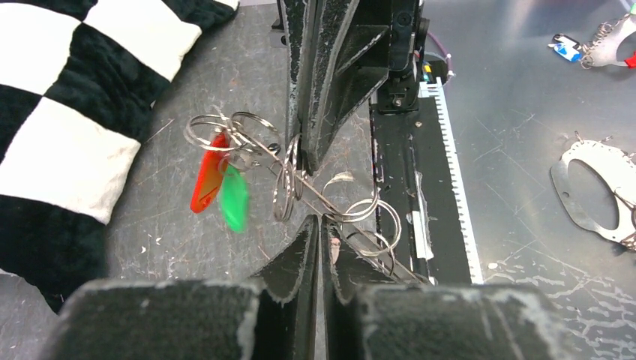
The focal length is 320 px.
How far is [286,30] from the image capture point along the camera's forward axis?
12.1 centimetres

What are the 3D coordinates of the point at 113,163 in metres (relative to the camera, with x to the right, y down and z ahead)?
(-0.324, -0.027, 0.497)

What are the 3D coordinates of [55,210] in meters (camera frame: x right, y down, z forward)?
(-0.341, 0.037, 0.408)

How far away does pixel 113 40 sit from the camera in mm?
518

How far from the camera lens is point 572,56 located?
1.904 ft

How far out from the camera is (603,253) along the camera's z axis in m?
0.41

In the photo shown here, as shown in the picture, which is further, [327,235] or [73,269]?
[73,269]

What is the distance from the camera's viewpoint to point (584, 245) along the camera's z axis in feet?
1.38

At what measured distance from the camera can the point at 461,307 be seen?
32 mm

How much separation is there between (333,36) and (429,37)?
617 mm

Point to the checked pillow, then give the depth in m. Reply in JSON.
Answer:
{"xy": [67, 150], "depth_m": 0.445}

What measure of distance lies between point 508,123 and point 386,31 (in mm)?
465

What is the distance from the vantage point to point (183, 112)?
2.017 feet

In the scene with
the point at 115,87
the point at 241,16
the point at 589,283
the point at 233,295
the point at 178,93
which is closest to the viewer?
the point at 233,295

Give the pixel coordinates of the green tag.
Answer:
[234,199]

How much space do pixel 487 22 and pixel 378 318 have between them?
30.79 inches

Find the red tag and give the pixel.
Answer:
[207,174]

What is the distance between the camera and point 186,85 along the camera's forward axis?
2.140ft

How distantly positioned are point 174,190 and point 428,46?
542mm
